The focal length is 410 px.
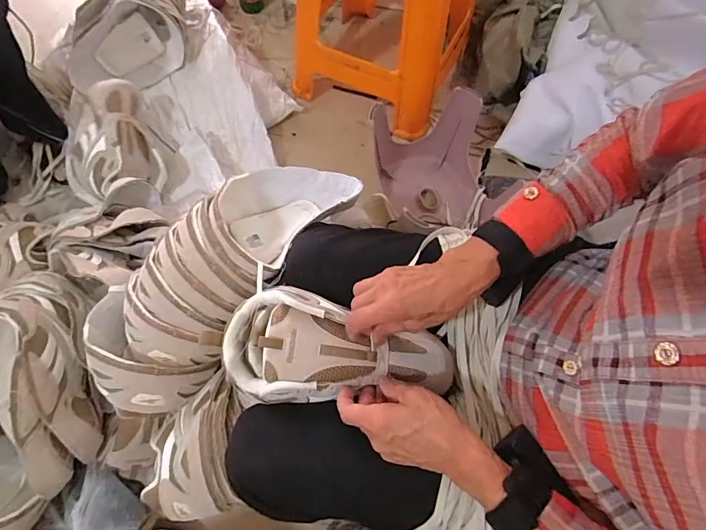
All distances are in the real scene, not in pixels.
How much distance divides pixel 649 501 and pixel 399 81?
942 mm

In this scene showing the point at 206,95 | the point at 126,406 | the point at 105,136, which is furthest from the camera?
the point at 206,95

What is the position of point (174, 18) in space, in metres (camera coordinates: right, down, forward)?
(-0.411, -0.568, 0.957)

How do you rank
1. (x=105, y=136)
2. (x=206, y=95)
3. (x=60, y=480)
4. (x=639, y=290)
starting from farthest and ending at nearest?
(x=206, y=95) > (x=105, y=136) > (x=60, y=480) > (x=639, y=290)

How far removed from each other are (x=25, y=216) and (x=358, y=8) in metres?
1.08

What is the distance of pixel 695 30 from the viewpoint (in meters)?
0.86

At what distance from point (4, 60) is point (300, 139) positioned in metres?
0.60

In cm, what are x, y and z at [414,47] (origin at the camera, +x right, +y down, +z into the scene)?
(13.4, -47.1, 89.8)

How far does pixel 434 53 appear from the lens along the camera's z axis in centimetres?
92.8

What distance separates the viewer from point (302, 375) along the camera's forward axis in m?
0.42

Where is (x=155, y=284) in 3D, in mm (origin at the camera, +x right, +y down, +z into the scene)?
(-252, 25, 529)

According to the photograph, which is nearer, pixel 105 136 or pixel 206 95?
pixel 105 136

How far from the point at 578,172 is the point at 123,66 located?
102.8cm

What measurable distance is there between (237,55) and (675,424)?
3.702ft

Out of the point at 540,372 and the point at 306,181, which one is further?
the point at 306,181

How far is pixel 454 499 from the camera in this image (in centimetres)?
39.2

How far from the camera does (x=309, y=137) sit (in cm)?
108.2

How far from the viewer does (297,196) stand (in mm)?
653

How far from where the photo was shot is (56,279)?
0.68 m

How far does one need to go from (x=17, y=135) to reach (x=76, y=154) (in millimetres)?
250

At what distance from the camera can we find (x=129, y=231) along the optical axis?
2.419 ft

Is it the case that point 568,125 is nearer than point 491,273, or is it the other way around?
point 491,273

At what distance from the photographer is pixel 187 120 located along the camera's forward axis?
958 millimetres
